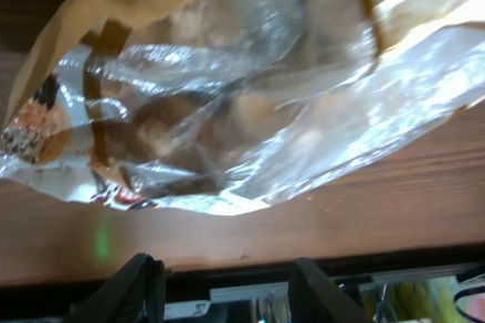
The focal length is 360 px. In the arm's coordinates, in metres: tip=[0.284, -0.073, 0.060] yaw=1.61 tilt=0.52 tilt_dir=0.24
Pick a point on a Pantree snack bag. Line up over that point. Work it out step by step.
Pantree snack bag: at (218, 100)
Spot straight below the gripper: (209, 177)
Error right in the picture ≈ 0.004 m
Error up in the picture ≈ 0.019 m
Picture right, in the arm's axes = (cos(yaw), sin(yaw)) = (cos(1.61), sin(1.61)) = (-0.039, 0.999)
Picture up, in the arm's axes = (-sin(yaw), cos(yaw)) = (-0.999, -0.039)
Move = error right * picture right + error up * picture up = 0.004 * (-0.039, 0.999) + 0.019 * (-0.999, -0.039) = (-0.019, 0.003) m
Target = tip + move = (0.284, -0.073) + (-0.019, 0.003) = (0.265, -0.070) m
Length of the move = sqrt((-0.019)^2 + 0.003^2) = 0.019 m
Lined up to begin with (within 0.02 m)? 0.019 < 0.02, so yes
